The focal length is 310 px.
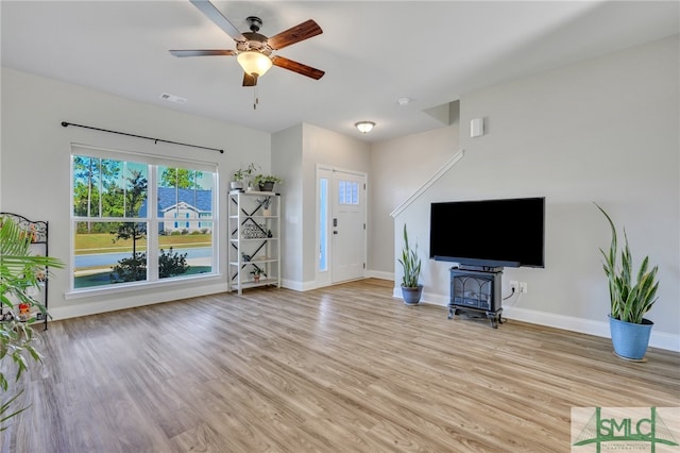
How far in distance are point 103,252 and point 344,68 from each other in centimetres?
373

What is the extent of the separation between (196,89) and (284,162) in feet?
6.03

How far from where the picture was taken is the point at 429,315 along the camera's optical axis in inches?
147

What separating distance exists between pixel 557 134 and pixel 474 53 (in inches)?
48.5

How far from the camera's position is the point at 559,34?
8.85 ft

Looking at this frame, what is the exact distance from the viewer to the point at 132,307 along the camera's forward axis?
13.5ft

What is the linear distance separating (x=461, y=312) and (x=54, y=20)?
4.73 m

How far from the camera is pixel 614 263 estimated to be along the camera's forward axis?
2873 millimetres

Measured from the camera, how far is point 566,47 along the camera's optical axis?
289 centimetres

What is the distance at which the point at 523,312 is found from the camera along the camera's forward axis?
3.45m

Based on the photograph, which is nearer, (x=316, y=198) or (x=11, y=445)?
(x=11, y=445)

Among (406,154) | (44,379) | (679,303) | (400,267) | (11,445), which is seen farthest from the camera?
(406,154)

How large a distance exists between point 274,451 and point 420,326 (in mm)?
2129

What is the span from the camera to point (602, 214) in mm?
3029

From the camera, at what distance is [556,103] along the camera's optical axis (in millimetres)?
3283

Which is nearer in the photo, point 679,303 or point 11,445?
point 11,445

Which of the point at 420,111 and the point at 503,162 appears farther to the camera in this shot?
the point at 420,111

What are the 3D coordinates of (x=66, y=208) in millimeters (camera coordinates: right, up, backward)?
(-3179, 204, -3658)

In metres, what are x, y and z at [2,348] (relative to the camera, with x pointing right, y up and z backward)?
(-1.23, -0.44, -1.15)

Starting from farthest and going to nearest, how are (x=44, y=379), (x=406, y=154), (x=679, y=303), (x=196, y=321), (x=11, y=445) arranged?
(x=406, y=154), (x=196, y=321), (x=679, y=303), (x=44, y=379), (x=11, y=445)

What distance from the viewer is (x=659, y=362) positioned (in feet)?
8.14

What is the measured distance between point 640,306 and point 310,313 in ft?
10.1

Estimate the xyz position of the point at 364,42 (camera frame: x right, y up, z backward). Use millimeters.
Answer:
(222, 1638, -2797)
